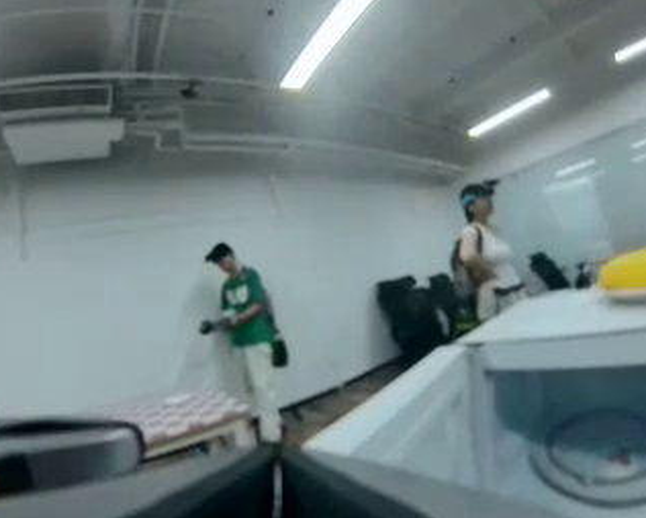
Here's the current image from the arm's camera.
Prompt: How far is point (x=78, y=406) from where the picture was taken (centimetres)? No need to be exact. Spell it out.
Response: one hundred ninety-two centimetres

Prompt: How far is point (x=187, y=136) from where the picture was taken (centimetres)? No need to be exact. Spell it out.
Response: two hundred sixty-one centimetres

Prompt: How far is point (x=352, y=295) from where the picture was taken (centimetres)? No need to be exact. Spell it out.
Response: three hundred eighty-one centimetres

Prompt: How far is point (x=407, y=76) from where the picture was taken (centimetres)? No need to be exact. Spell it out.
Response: four hundred thirteen centimetres

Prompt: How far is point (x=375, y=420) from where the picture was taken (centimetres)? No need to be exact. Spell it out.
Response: twenty centimetres

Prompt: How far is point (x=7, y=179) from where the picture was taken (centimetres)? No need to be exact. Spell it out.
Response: two hundred one centimetres

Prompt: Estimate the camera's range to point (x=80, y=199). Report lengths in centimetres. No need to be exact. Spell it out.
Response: two hundred thirty-nine centimetres

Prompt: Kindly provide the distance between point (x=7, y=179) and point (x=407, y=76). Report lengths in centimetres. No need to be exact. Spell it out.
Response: four hundred ninety-seven centimetres

